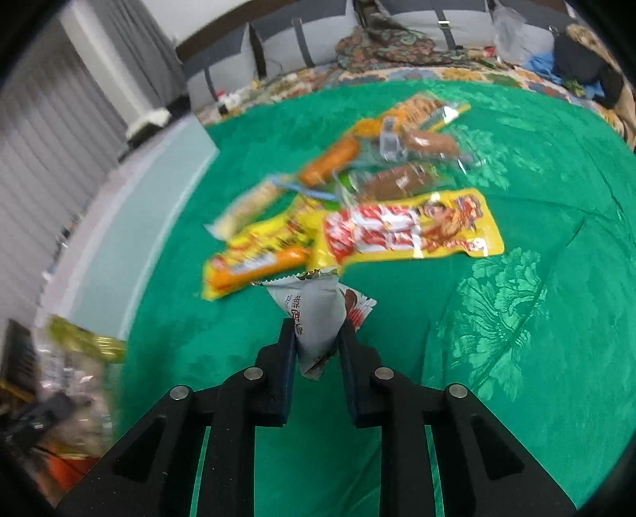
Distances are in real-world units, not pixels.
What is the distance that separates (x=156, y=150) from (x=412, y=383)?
0.425m

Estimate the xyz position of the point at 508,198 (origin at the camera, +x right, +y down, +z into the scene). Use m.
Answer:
(0.169, -0.057, 0.161)

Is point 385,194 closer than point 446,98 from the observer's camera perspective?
Yes

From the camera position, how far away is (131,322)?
24.5 cm

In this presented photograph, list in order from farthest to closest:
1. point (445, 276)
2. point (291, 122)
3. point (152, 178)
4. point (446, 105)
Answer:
point (291, 122)
point (152, 178)
point (446, 105)
point (445, 276)

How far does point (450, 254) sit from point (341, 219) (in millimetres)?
85

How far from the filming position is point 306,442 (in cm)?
12.4

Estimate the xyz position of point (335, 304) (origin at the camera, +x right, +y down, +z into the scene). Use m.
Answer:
(0.008, 0.017, 0.100)

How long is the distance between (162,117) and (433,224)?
1.705 meters

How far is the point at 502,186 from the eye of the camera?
16.9 cm

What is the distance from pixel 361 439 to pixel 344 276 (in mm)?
114

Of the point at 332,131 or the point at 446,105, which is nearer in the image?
the point at 446,105

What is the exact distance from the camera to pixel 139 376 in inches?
7.67

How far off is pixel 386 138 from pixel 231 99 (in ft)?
3.314

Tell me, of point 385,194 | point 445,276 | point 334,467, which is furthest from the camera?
point 385,194

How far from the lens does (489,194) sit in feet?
0.559

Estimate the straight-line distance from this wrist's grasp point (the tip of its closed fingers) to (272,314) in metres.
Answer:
0.064

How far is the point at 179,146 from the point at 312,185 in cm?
28.9

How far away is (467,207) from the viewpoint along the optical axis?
0.159 meters

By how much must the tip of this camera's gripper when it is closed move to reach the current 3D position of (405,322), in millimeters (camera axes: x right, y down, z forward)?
(56, 1, 17)

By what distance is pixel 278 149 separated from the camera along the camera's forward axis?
33.0cm

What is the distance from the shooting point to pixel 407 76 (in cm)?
54.3

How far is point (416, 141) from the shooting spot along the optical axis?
19.6cm

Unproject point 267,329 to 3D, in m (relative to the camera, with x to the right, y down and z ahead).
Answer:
(-0.036, 0.050, 0.178)

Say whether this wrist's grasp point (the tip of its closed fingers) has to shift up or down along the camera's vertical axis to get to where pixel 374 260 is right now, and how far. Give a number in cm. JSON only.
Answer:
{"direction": "up", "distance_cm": 3.9}

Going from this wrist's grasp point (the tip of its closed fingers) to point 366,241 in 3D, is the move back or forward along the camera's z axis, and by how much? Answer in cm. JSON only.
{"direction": "forward", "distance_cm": 4.2}

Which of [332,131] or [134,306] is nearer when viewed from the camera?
[134,306]
